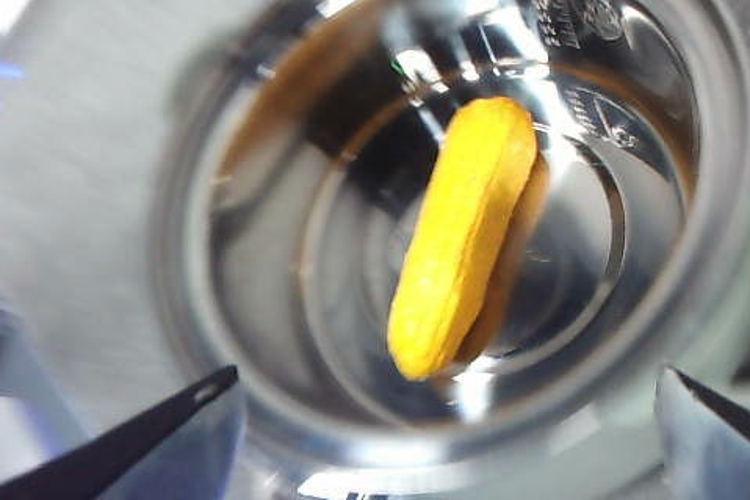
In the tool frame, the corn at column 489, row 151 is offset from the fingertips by 1.7 cm to the right, 0.2 cm up and 17.9 cm forward.
